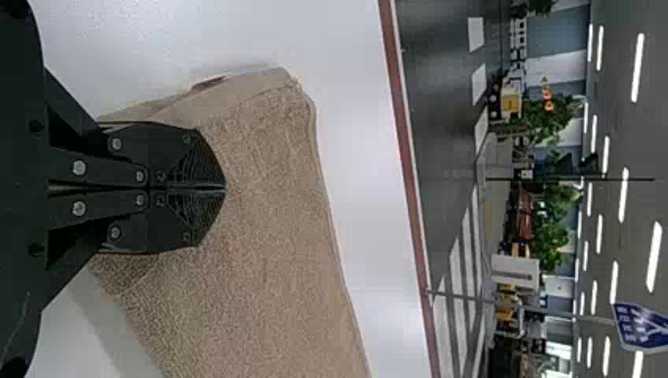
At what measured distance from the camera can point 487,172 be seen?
21.421ft

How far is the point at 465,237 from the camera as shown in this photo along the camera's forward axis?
4811 mm

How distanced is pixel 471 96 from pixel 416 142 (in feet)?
9.314

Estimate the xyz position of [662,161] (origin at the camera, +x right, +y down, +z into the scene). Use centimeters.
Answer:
(572.4, -45.6, 589.8)

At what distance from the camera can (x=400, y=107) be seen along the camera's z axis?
8.751ft

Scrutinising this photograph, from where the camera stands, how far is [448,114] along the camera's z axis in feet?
13.076

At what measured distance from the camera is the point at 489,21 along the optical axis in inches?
262.14

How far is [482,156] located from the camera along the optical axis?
6089mm

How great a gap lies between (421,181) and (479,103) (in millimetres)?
3459

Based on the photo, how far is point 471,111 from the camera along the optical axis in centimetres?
517.7

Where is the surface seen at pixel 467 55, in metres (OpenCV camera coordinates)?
(1.918, -1.902, 4.898)

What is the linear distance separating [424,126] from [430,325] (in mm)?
1944

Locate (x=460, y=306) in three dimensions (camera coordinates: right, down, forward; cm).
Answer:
(168.1, 158.0, 451.2)

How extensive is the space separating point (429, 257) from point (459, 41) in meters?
2.900

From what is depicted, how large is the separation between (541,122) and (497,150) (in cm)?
150.9

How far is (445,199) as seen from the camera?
386.2cm

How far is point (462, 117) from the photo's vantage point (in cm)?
460.3

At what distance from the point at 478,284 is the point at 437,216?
279.5 centimetres
